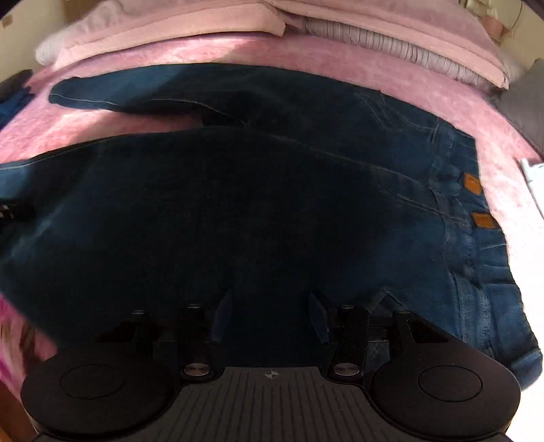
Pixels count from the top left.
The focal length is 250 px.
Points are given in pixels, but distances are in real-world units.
Length of the straight line joining the point at <68, 188> and the point at <389, 85>? -> Somewhere around 50.5 centimetres.
If I'm looking through this camera, how far away is the point at <463, 175>? -> About 24.8 centimetres from the camera.
how far between the point at <236, 119> and the point at <304, 336> -> About 24.4 centimetres, straight-line.
Camera-to-point at <236, 119> range? -> Estimated at 27.1 centimetres.
Which would the camera see as farther away: the point at <187, 285> or the point at <279, 46>? -> the point at <279, 46>
Tell me if the point at <389, 85> is nearer to the camera than 66 centimetres. Reply YES or NO. -> YES
The point at <304, 336> or the point at <68, 188>, which one's closer? -> The point at <304, 336>, it seems.
Say how far the point at <279, 46> is from the point at <187, 285>. -> About 54.1 centimetres apart.
